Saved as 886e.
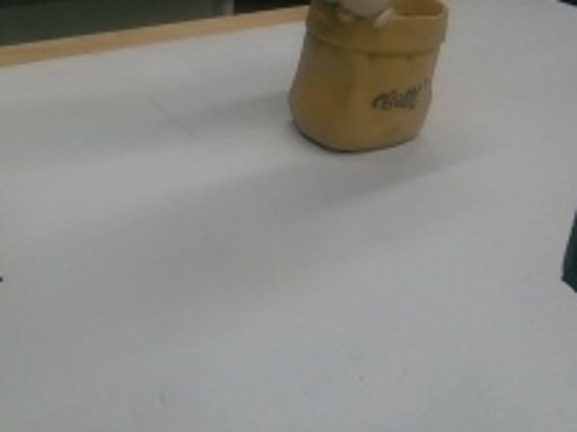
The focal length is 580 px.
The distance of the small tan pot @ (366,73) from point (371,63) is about 0.009 m.
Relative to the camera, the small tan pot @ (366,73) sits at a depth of 0.466 m.
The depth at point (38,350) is 0.297 m.
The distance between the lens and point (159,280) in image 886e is 0.362 m.
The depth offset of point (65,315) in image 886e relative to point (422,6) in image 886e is -0.184 m.
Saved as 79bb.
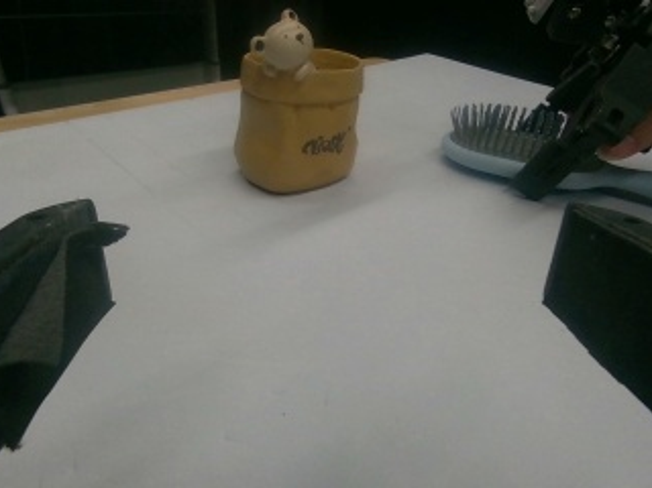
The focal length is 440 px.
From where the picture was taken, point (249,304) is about 0.269 m away.
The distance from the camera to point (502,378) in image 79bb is 0.237 m.
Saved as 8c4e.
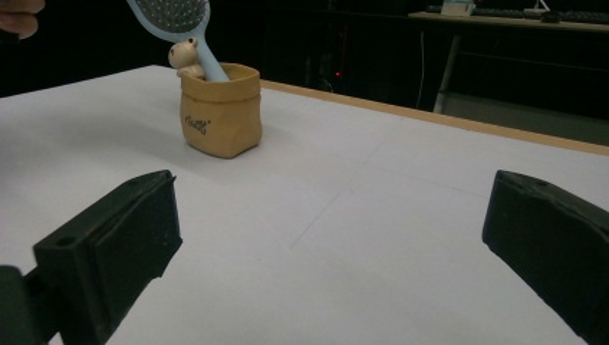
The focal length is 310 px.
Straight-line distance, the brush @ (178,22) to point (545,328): 0.371 m.
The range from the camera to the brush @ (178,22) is 0.307 m.
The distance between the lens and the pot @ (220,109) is 0.284 m.
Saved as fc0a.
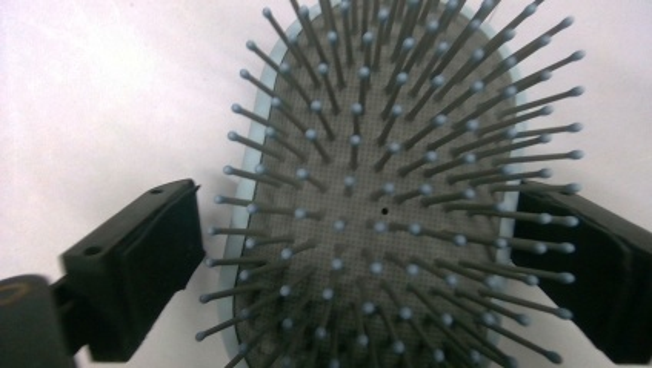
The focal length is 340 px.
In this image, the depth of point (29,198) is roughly 0.102 m.
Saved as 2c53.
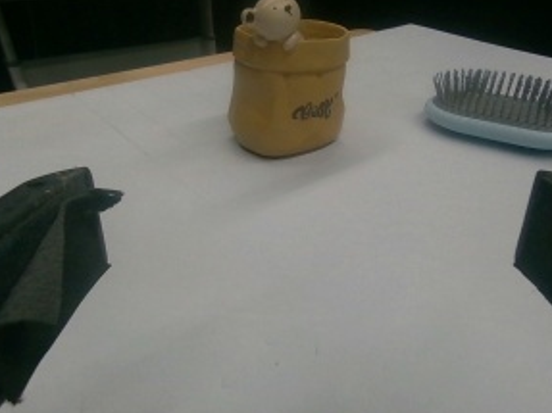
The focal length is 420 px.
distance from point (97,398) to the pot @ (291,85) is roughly 0.265 m
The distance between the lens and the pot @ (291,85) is 0.349 m.
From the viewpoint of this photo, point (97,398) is 0.184 m away.
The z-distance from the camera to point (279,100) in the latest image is 0.356 m.
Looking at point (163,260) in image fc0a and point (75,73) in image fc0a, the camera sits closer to point (163,260) in image fc0a.
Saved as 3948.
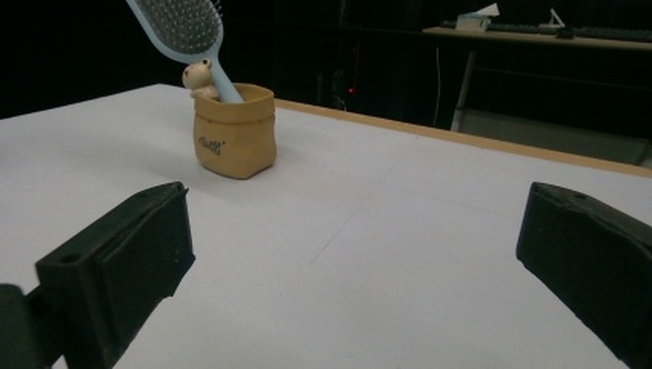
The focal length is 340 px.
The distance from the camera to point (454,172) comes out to 0.360 m.
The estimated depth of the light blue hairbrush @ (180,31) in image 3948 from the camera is 0.312 m.
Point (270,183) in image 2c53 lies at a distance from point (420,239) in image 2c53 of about 0.127 m.
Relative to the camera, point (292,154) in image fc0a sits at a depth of 0.086 m.
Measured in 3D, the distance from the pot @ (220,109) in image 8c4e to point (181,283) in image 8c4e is 0.159 m.
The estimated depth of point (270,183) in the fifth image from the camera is 0.347 m.
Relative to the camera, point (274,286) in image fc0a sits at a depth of 0.081 m.
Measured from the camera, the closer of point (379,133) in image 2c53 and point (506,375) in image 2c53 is point (506,375) in image 2c53.
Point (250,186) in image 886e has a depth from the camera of 0.459 m.
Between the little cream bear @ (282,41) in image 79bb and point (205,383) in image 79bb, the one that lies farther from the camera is the little cream bear @ (282,41) in image 79bb.
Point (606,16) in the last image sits 1.248 m from the camera.
